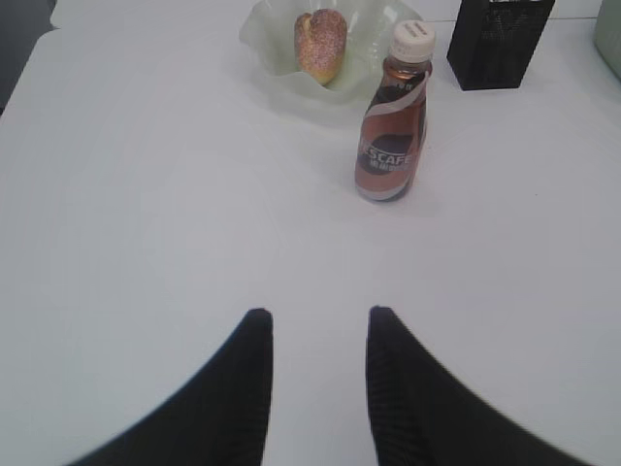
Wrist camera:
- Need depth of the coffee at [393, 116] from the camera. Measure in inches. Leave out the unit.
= 15.3
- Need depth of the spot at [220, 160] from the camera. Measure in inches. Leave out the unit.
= 19.4
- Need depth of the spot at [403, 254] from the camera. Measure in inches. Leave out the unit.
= 16.8
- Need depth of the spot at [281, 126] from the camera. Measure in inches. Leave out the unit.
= 20.8
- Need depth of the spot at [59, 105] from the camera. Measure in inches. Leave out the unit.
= 21.3
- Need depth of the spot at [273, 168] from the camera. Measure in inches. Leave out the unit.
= 19.2
